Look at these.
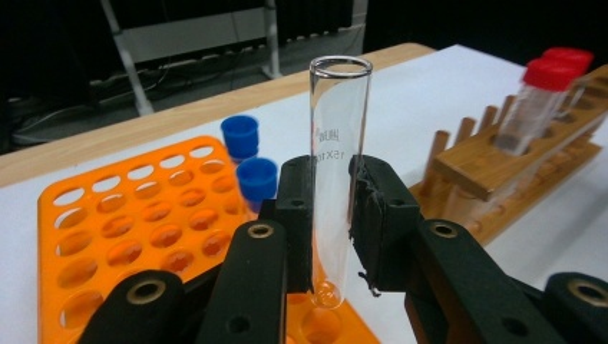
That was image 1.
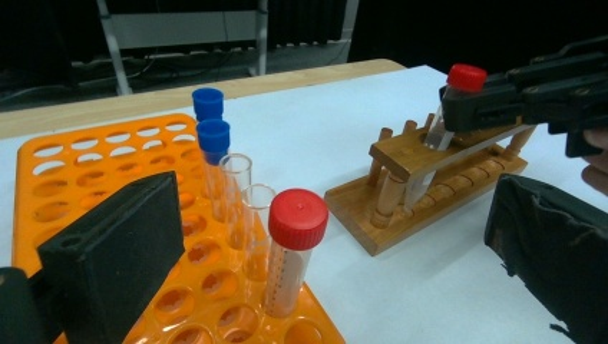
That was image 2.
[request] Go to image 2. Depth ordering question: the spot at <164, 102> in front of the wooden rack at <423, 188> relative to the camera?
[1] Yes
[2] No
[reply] 2
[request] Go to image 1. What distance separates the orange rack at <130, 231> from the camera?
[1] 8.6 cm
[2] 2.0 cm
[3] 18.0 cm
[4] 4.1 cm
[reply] 3
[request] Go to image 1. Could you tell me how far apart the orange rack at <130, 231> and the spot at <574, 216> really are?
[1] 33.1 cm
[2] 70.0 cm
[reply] 1
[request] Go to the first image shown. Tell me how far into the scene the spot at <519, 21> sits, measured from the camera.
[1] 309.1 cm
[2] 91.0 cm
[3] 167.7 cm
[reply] 2
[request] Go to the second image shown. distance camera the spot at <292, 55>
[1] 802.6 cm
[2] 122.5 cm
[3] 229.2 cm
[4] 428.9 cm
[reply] 3
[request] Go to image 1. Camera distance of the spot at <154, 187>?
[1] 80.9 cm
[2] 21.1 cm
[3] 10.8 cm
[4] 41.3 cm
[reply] 2
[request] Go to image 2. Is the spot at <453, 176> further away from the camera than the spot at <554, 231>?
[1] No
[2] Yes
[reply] 2
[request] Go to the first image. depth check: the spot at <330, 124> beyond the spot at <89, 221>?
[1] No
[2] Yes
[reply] 1
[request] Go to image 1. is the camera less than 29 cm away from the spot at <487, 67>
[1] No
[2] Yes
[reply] 1
